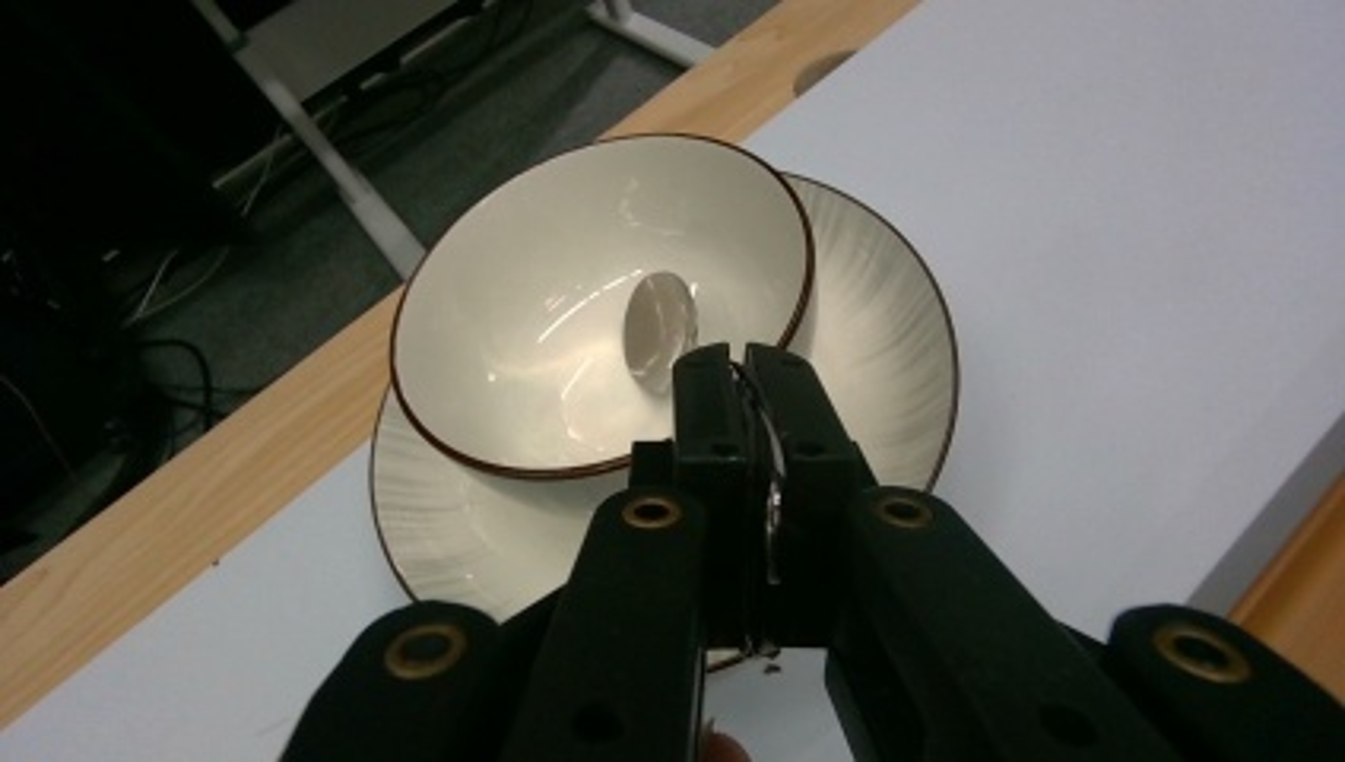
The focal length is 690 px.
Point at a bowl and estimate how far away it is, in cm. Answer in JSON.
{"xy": [521, 395], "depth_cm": 21.1}
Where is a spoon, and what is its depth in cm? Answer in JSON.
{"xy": [661, 309], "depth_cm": 20.4}
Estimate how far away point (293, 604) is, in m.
0.235
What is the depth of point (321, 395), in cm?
31.9
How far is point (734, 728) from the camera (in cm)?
17.6
